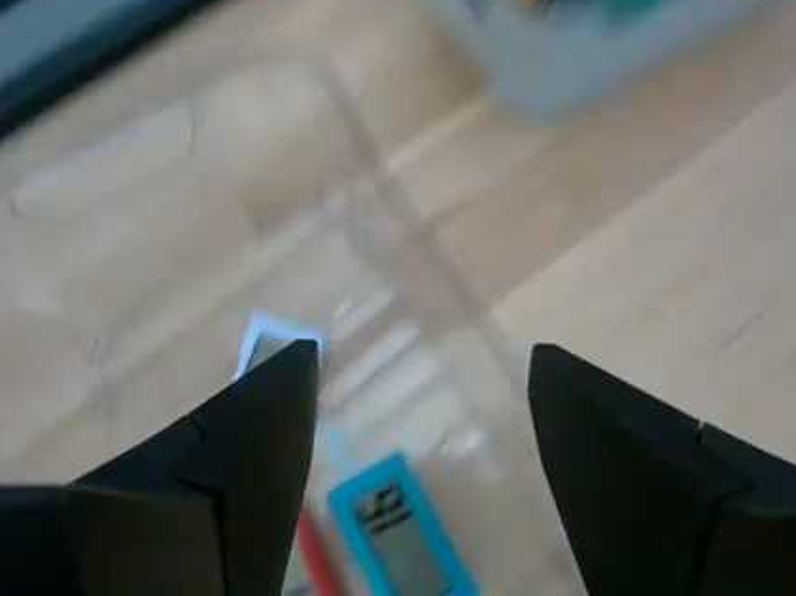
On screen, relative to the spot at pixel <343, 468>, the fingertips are higher.
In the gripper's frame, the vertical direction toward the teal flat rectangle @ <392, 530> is down.
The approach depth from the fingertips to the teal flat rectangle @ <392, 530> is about 9.4 cm.
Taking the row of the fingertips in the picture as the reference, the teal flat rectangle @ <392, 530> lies below it.
